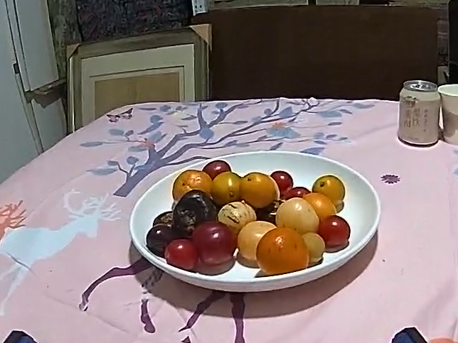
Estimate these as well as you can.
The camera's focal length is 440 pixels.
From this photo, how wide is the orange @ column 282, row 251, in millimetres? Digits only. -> 43
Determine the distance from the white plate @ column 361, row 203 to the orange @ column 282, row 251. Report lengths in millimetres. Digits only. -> 141
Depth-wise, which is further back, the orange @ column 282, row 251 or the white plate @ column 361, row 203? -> white plate
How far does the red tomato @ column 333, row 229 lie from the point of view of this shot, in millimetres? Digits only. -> 396
